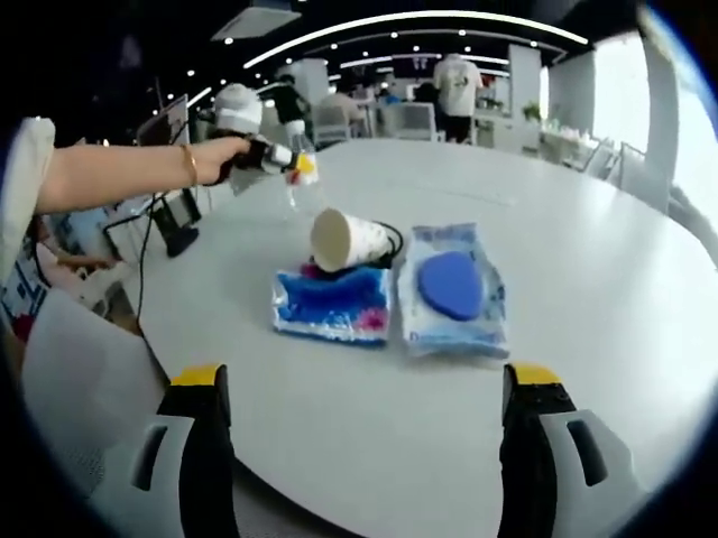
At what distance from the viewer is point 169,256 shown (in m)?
0.411

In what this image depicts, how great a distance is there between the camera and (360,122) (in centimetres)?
289.5

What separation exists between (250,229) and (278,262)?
6.40 inches

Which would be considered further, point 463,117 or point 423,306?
point 463,117

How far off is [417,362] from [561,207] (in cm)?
52.1

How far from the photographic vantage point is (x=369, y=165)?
692 mm

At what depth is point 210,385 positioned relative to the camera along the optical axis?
0.074 m

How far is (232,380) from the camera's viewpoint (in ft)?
0.656

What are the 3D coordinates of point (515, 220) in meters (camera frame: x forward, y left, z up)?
(0.380, -0.288, 0.086)

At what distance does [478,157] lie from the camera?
72.2 cm

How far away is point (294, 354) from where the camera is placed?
0.737 ft

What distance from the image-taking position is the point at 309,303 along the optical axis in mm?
262

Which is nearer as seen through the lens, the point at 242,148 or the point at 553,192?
the point at 242,148

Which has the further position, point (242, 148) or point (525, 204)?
point (525, 204)

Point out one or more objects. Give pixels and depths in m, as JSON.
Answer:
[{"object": "tipped cup", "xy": [348, 239], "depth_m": 0.249}]

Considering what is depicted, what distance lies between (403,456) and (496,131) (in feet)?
10.420

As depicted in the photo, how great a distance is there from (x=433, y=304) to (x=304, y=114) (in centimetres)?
349.1

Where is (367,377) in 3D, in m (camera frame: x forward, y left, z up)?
(0.200, -0.004, -0.102)
